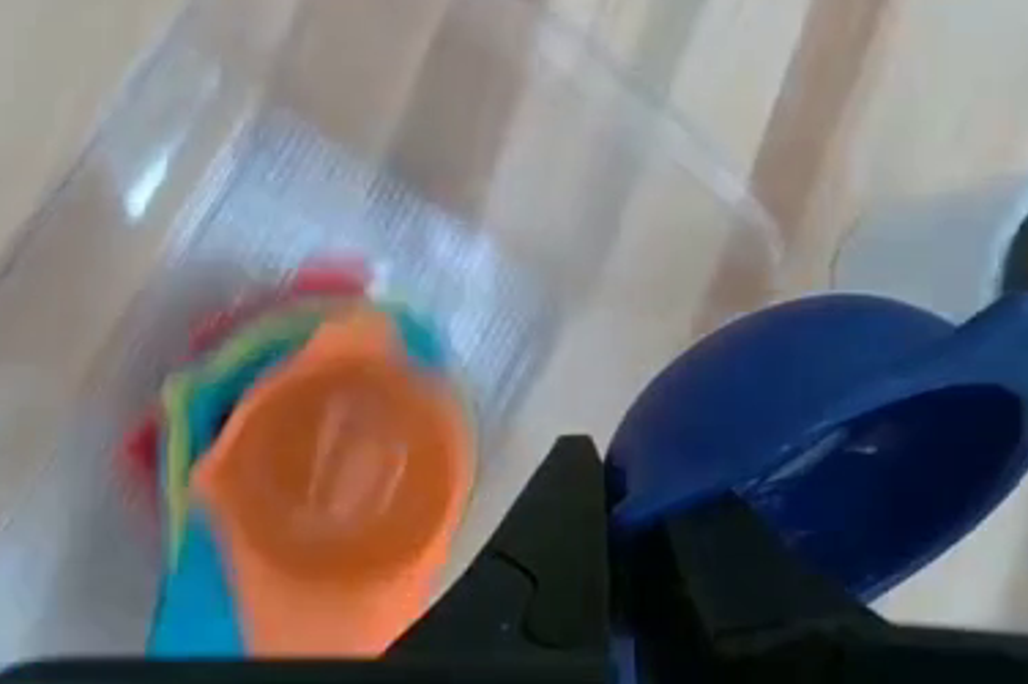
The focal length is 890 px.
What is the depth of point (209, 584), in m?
0.202
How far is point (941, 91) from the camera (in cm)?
38.6
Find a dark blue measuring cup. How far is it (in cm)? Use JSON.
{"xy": [851, 378], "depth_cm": 9.2}
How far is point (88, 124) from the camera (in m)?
0.260
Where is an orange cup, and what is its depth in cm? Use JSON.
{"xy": [334, 474], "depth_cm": 22.2}
